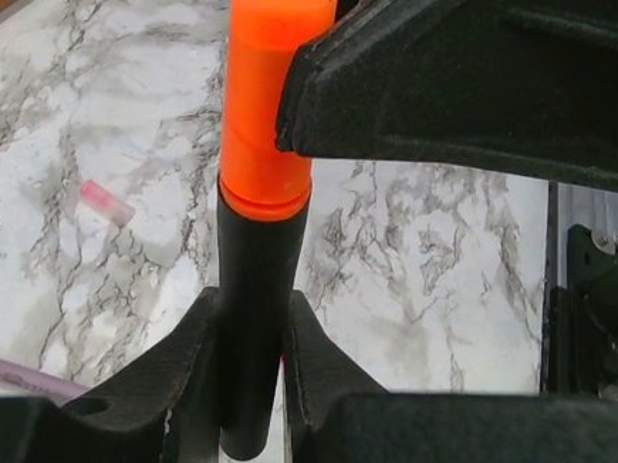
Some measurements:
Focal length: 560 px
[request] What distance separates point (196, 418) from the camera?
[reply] 3.3 inches.
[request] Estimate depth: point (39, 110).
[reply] 16.1 inches.
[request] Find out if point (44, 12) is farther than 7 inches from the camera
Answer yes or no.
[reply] Yes.
